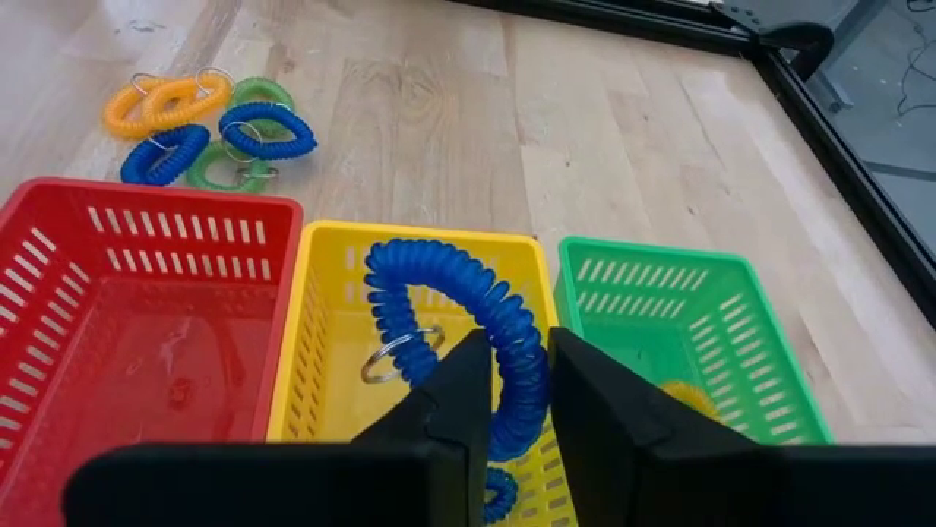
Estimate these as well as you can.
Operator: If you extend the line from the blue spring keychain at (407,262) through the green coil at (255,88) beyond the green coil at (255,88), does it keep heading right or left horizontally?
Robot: Left
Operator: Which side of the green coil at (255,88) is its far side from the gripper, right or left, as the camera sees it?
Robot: Left
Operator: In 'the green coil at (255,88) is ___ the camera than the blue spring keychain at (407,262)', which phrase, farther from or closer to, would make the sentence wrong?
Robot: Closer to
